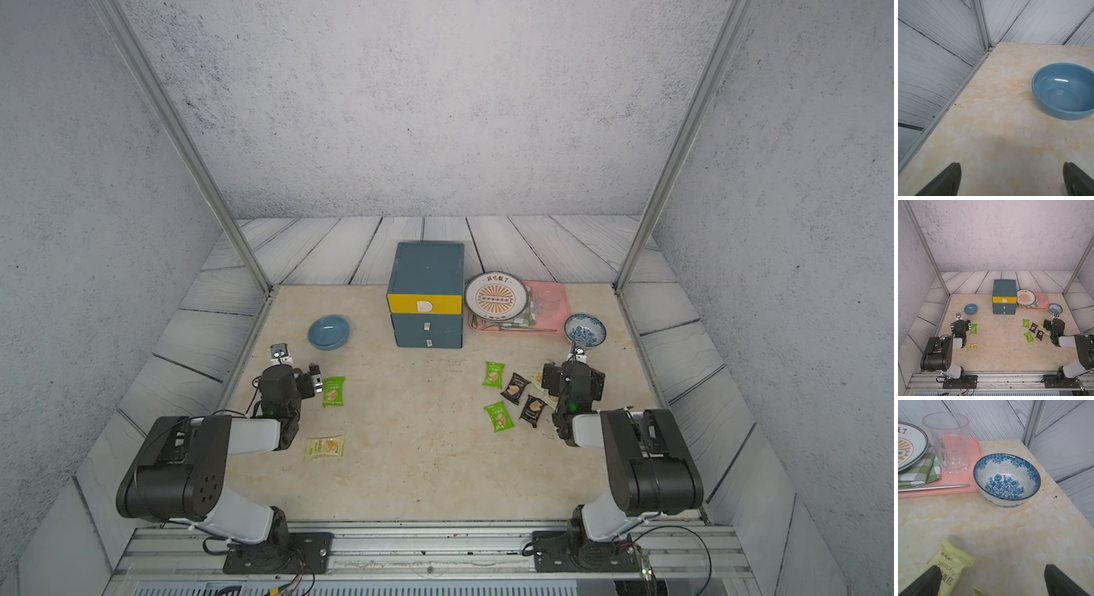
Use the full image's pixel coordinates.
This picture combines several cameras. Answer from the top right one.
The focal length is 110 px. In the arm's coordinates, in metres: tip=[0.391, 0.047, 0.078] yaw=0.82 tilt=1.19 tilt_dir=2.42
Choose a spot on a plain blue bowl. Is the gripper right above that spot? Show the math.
Plain blue bowl: at (1069, 90)
Going straight down, the gripper lands at: (1010, 176)
Offset right in the picture ~ 0.118 m
Offset up in the picture ~ 0.130 m
Picture right, in the arm's axes = (cos(yaw), sin(yaw)) = (cos(0.82), sin(0.82)) = (0.682, 0.731)
Picture up, in the arm's axes = (-sin(yaw), cos(yaw)) = (-0.731, 0.682)
Move = offset right * picture right + offset up * picture up = 0.118 * (0.682, 0.731) + 0.130 * (-0.731, 0.682) = (-0.015, 0.175) m
Target = tip + move = (0.391, 0.047) + (-0.015, 0.175) = (0.376, 0.222) m
Distance to move = sqrt((-0.015)**2 + 0.175**2) = 0.176 m
Lined up (within 0.02 m)? 0.176 >= 0.02, so no
